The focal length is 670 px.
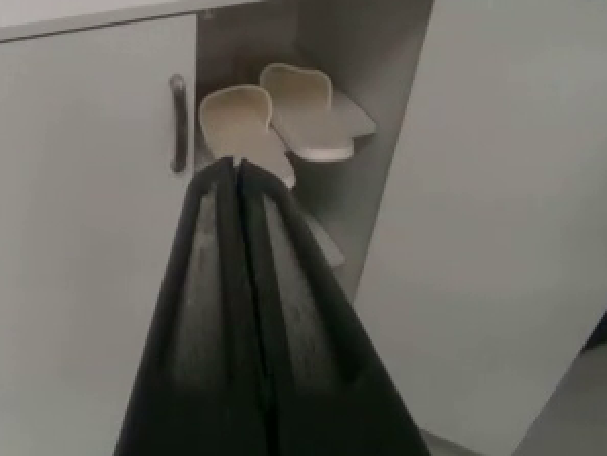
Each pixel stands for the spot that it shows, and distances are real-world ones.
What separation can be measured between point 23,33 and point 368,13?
43.9 cm

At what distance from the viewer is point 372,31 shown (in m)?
0.78

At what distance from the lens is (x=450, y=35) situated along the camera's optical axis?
66.7 cm

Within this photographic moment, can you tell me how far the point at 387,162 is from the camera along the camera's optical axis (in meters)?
0.79

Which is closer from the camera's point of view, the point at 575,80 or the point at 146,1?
the point at 146,1

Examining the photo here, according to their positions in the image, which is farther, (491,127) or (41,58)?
(491,127)

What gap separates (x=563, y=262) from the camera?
2.651ft

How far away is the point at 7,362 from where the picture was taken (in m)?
0.66

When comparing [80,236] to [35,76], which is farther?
[80,236]

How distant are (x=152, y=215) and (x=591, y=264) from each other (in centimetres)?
49.0

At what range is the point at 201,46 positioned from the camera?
34.56 inches

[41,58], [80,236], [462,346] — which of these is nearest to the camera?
[41,58]

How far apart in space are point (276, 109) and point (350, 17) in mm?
145

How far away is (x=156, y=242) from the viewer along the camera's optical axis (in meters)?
0.65

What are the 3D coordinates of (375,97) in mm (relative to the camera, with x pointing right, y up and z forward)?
(80, 154, 808)

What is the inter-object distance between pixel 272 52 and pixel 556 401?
855 millimetres

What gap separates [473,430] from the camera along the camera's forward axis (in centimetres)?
102.1

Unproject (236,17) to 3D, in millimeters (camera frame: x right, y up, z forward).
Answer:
(-91, 279, 878)

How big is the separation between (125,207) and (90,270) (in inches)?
3.14

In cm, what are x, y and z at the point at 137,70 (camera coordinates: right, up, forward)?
(-13.1, 12.5, 51.4)

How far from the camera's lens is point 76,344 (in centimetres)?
69.2

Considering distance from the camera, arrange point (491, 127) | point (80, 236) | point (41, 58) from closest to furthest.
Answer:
point (41, 58) < point (80, 236) < point (491, 127)

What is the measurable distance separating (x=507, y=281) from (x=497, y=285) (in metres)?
0.01
